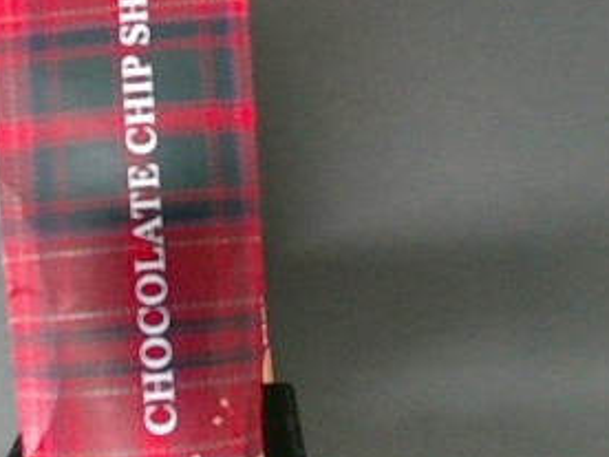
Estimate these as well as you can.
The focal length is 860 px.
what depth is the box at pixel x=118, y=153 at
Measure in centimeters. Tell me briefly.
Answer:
Somewhere near 10.8 cm.
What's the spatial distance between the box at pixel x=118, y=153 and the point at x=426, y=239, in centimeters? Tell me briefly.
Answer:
approx 12.4 cm
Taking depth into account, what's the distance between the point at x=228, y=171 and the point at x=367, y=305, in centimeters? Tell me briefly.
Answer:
Approximately 11.4 cm.
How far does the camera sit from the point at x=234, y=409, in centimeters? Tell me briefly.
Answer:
11.3 cm.
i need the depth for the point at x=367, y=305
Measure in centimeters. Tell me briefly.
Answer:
Looks like 21.9 cm.
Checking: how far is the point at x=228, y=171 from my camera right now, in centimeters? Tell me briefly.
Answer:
Approximately 11.1 cm.
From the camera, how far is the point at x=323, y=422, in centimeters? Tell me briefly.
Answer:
Roughly 21.8 cm from the viewpoint.
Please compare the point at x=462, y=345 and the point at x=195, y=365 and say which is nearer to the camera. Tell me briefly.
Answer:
The point at x=195, y=365 is closest.
